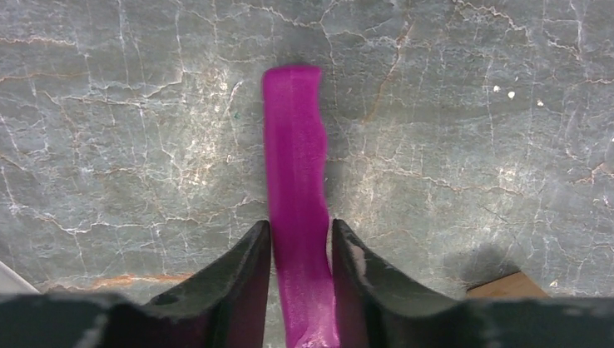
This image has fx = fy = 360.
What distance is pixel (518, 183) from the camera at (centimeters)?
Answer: That's 16.4 cm.
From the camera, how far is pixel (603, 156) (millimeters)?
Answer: Maybe 162 mm.
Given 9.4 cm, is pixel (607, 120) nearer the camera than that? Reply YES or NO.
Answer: NO
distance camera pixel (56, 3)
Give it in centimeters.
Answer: Maybe 13.4 cm.
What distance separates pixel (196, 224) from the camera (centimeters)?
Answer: Estimated at 16.5 cm.
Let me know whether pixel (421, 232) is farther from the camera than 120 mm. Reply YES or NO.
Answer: YES
